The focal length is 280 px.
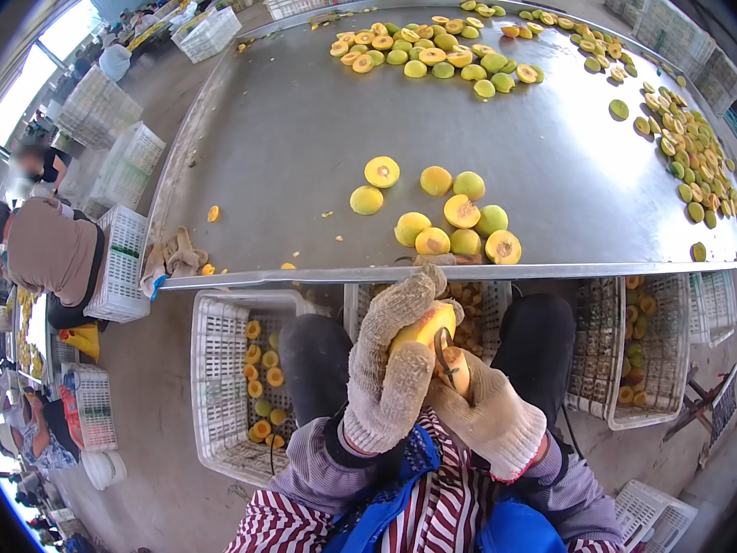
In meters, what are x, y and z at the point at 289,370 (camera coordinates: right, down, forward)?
(-0.126, 0.148, 0.420)

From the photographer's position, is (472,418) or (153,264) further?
(153,264)

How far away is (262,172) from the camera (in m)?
0.593

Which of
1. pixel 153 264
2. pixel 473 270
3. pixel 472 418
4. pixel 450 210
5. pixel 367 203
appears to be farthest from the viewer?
pixel 153 264

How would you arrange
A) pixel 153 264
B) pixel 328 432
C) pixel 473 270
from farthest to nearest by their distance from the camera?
1. pixel 153 264
2. pixel 473 270
3. pixel 328 432

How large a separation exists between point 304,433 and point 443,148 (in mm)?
545

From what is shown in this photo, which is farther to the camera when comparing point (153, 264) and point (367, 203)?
point (153, 264)

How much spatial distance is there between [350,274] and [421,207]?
0.186 meters

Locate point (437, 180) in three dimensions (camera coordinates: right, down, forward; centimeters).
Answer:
(12.4, -17.3, 48.1)

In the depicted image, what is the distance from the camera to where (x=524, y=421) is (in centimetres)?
18.4

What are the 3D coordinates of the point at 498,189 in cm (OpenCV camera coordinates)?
(24.6, -16.5, 47.8)

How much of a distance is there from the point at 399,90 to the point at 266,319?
80.9 cm

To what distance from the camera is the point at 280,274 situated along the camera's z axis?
0.456 meters

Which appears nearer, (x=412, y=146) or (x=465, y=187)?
(x=465, y=187)

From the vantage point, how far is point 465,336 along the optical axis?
2.621 feet

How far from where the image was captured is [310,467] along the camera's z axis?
0.750ft

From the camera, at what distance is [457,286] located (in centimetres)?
80.9

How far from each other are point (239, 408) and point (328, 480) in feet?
2.526

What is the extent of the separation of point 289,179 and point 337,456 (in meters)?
0.533

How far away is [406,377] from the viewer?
0.164m

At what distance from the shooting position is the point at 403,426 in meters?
0.185

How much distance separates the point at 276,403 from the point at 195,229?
603 millimetres

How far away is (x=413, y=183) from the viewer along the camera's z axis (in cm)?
51.3
